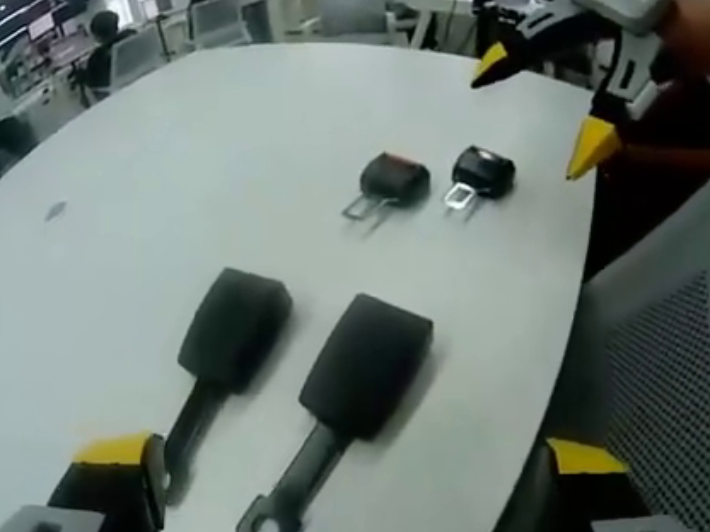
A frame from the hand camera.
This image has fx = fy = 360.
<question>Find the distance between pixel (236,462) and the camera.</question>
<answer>16.9cm.</answer>
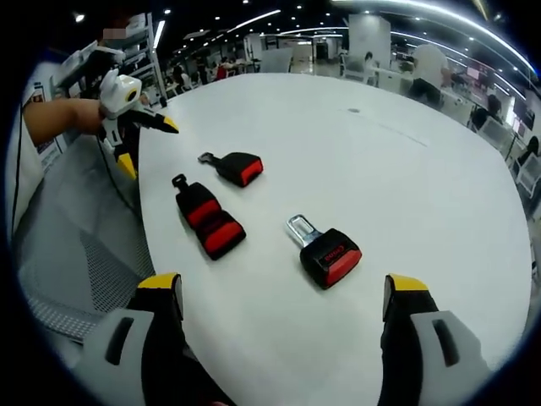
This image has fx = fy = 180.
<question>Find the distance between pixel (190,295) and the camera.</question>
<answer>16.6cm.</answer>
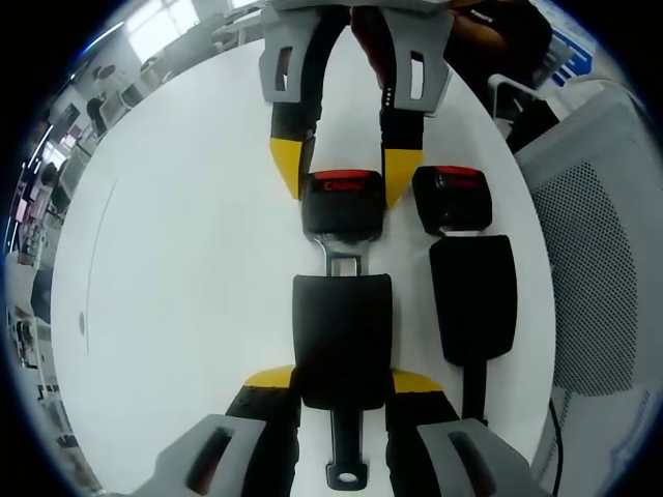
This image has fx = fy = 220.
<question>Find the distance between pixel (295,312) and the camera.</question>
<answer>10.1cm.</answer>
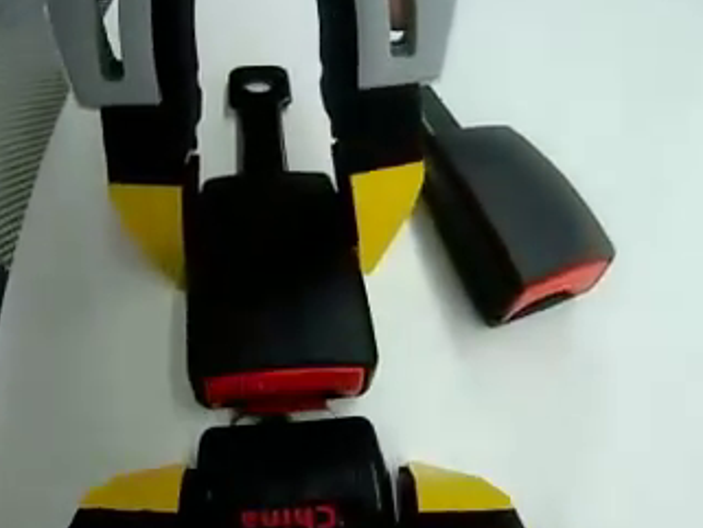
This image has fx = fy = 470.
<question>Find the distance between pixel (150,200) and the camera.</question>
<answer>12.0cm.</answer>
